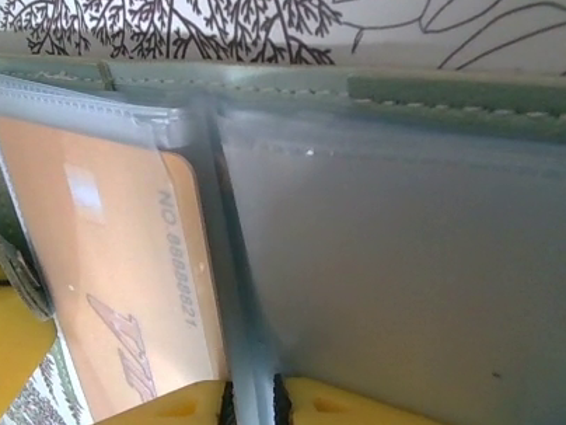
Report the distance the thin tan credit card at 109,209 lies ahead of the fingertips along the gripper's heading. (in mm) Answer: 15 mm
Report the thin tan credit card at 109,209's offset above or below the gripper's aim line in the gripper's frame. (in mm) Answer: up: 29 mm
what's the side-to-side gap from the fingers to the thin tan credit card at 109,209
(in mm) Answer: left: 25 mm
